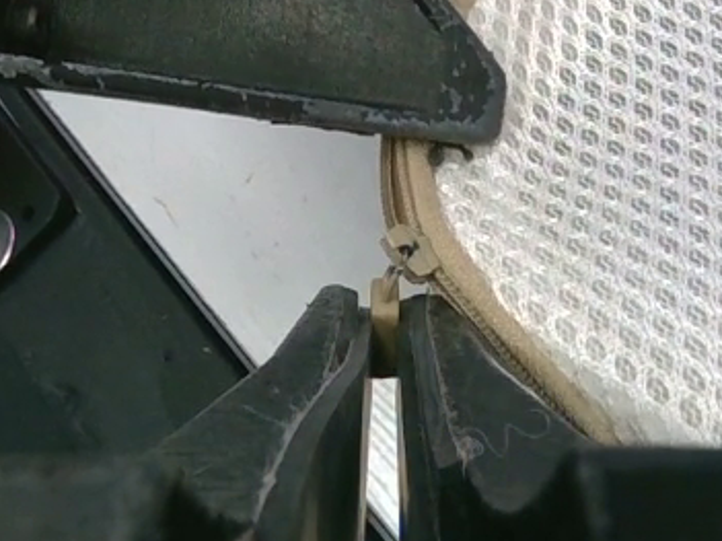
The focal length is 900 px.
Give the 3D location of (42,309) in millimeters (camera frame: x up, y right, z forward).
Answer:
(-15, -123, 352)

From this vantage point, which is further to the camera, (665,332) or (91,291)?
(91,291)

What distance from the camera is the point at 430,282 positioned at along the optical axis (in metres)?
0.142

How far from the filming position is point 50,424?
33.7 cm

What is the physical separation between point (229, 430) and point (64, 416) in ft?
0.874

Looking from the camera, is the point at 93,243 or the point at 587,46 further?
the point at 93,243

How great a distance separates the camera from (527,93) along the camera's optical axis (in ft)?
0.488

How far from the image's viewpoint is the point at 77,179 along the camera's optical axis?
361mm

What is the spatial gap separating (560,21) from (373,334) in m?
0.064

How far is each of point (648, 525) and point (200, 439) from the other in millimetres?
61

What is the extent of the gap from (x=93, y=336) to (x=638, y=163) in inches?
9.84

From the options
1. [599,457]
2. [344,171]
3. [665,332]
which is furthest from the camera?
[344,171]

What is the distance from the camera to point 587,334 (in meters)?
0.135

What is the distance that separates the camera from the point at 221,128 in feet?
1.133

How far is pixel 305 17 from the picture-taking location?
0.453ft

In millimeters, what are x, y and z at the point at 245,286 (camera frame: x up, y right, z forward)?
(-5, -41, 323)

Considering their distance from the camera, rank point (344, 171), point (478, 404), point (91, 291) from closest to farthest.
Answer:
1. point (478, 404)
2. point (344, 171)
3. point (91, 291)

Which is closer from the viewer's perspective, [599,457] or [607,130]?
[599,457]

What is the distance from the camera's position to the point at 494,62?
144 millimetres

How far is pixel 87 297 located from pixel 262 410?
0.269m

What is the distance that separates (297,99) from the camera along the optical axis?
13.8 centimetres

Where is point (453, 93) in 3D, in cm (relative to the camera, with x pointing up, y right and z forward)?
(2.9, 1.5, 14.4)

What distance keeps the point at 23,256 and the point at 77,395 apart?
6.3 cm
